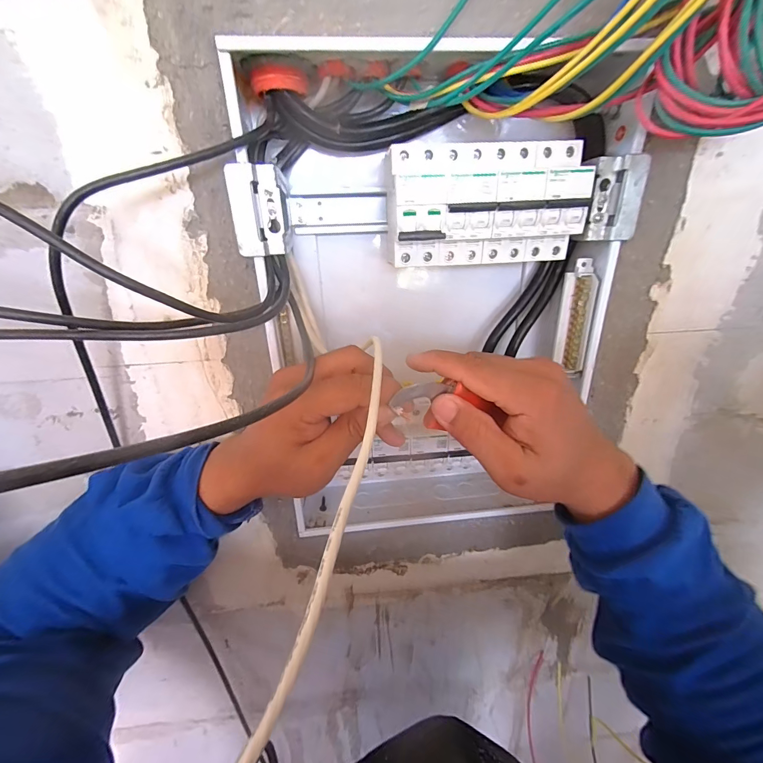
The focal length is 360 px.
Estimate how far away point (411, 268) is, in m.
0.289
